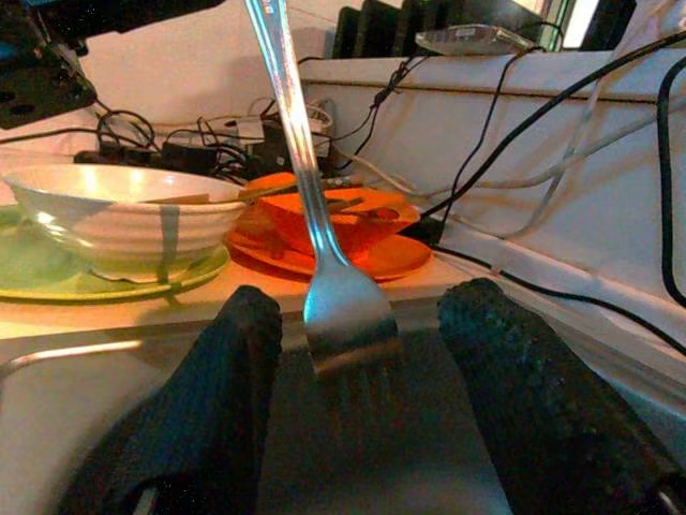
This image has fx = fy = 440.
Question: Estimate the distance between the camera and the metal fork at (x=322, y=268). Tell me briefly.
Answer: Estimated at 11.9 cm.

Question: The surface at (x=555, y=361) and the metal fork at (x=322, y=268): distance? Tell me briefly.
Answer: Best guess: 6.5 cm.

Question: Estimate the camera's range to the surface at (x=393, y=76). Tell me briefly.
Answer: 55.3 cm from the camera.

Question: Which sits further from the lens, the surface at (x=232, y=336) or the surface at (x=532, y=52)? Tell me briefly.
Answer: That's the surface at (x=532, y=52).

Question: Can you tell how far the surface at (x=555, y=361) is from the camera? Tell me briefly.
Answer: It's 7.0 cm away.

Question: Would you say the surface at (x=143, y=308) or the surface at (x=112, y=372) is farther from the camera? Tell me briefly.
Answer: It's the surface at (x=143, y=308).

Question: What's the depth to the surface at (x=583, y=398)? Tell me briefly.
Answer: 6.3 cm, roughly.

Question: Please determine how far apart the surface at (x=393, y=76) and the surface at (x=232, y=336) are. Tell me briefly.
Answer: The distance is about 53.9 cm.

